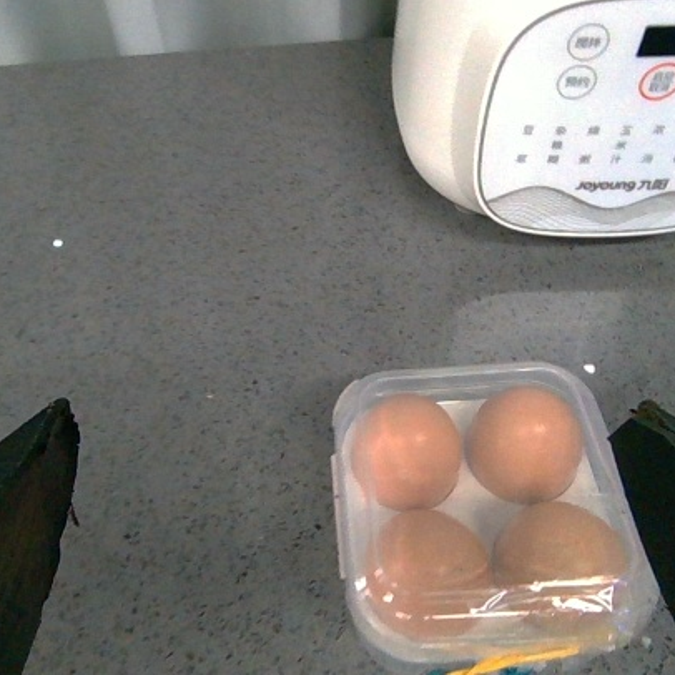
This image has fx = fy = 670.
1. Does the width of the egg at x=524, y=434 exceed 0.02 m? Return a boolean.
true
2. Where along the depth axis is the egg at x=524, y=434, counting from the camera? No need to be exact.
0.24 m
